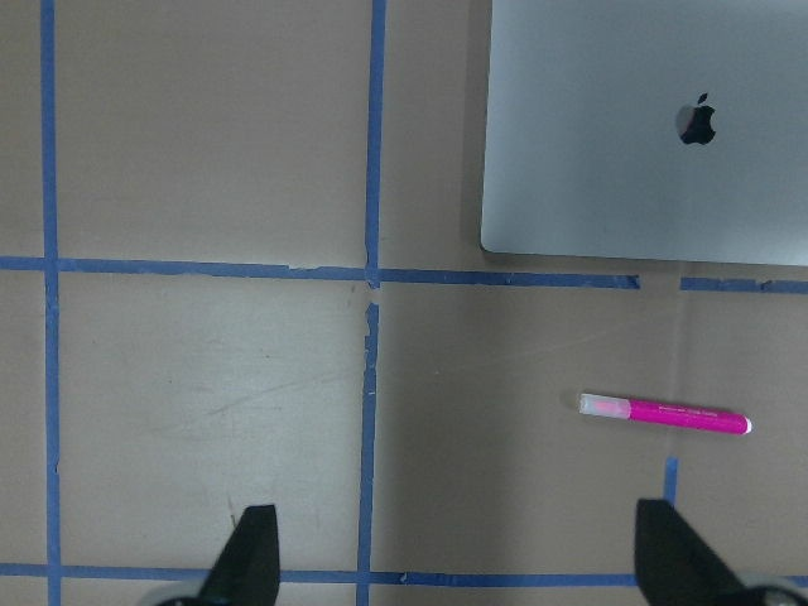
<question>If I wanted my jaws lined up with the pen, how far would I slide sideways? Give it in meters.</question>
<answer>I'd say 0.184 m to the right.</answer>
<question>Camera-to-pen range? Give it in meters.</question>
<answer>0.453 m from the camera.</answer>
